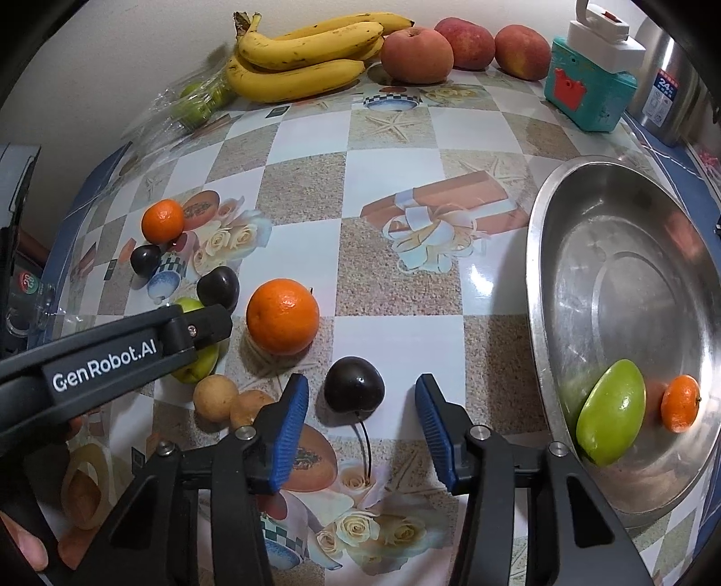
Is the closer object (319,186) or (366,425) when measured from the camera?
(366,425)

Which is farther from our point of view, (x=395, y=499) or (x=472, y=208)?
(x=472, y=208)

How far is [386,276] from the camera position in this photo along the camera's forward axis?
0.484 feet

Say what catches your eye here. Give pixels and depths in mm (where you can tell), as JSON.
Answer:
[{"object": "dark cherry", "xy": [354, 383], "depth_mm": 117}, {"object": "steel bowl", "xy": [631, 252]}, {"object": "teal box", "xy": [586, 90]}, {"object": "small orange", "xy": [680, 402]}]

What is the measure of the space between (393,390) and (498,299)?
72 millimetres

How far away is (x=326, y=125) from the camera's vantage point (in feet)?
0.64

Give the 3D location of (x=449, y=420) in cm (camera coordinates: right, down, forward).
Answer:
(3.0, 3.6, 8.2)

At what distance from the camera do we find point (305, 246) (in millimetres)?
162

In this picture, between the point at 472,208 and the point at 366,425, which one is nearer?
the point at 366,425

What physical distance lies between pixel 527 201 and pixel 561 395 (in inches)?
4.73

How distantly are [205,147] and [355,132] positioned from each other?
17.1 centimetres

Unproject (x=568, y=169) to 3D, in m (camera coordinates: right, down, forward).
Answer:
(0.125, -0.084, 0.113)

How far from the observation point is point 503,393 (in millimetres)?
119

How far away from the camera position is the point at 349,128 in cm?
18.9

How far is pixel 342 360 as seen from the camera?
0.12 meters

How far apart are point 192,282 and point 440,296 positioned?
6.56 inches

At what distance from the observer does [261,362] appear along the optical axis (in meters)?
0.14

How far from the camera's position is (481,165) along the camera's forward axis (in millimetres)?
159
